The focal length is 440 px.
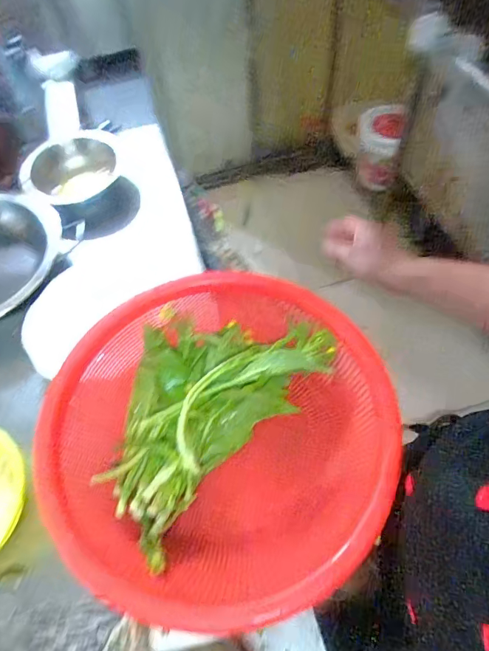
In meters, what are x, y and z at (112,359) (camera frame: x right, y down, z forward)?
(-0.175, 0.046, 0.580)

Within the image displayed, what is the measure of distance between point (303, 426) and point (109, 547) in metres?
0.27

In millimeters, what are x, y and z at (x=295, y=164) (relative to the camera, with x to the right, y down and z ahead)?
(240, -750, 2035)

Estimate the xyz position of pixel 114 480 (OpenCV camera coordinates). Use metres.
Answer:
(-0.151, 0.182, 0.509)

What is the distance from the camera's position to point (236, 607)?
376mm

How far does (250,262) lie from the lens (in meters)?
1.73

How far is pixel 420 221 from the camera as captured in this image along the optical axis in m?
1.42

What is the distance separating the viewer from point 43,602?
47.0cm

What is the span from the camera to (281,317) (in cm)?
57.4

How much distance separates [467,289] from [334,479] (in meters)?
0.27

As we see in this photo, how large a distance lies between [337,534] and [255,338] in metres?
0.26

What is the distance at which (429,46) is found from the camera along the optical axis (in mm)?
852

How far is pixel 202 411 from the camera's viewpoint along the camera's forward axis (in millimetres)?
557

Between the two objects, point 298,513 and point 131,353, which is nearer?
point 298,513

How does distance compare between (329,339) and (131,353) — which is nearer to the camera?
(329,339)

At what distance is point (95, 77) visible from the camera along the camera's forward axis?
6.369 ft

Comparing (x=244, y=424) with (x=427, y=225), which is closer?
(x=244, y=424)

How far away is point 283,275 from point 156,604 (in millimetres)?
1551

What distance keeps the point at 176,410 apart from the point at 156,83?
197.8 centimetres

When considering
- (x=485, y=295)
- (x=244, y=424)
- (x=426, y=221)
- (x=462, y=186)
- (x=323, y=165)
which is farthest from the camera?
(x=323, y=165)

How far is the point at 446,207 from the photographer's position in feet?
4.22

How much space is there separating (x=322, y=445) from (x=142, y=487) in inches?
8.89

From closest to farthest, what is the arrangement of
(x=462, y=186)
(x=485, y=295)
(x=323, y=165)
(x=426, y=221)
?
(x=485, y=295), (x=462, y=186), (x=426, y=221), (x=323, y=165)
